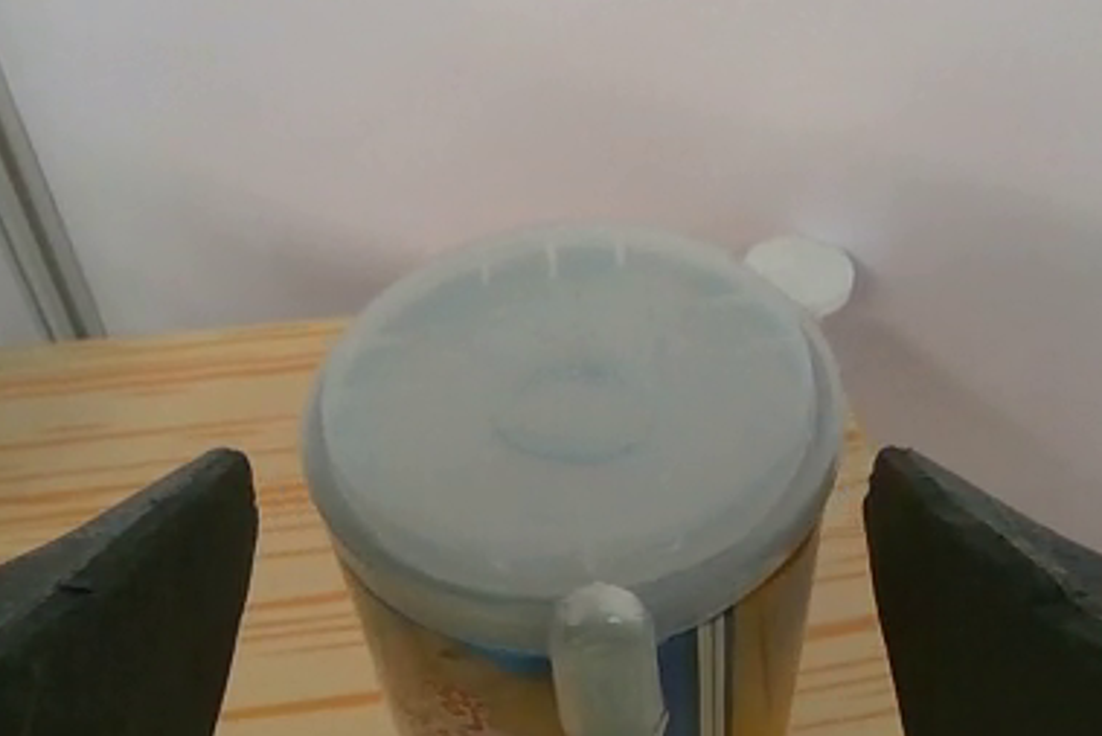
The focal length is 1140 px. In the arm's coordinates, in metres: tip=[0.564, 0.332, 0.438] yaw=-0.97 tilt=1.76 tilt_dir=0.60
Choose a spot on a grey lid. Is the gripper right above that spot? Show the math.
Grey lid: at (574, 405)
Going straight down, the gripper lands at: (559, 473)
Gap right in the image ~ 0.003 m
Gap up in the image ~ -0.007 m (measured in the arm's xy plane; from this camera angle, the point appears above the landing spot)
Image right, in the arm's axes = (cos(yaw), sin(yaw)) = (cos(-0.97), sin(-0.97)) = (0.565, -0.825)
Image up, in the arm's axes = (-sin(yaw), cos(yaw)) = (0.825, 0.565)
Move = gap right * image right + gap up * image up = 0.003 * (0.565, -0.825) + (-0.007) * (0.825, 0.565) = (-0.004, -0.006) m
New position = tip + move = (0.564, 0.332) + (-0.004, -0.006) = (0.560, 0.326) m
Length of the move = sqrt((-0.004)**2 + (-0.006)**2) = 0.007 m
Lined up (within 0.02 m)? 0.007 < 0.02, so yes
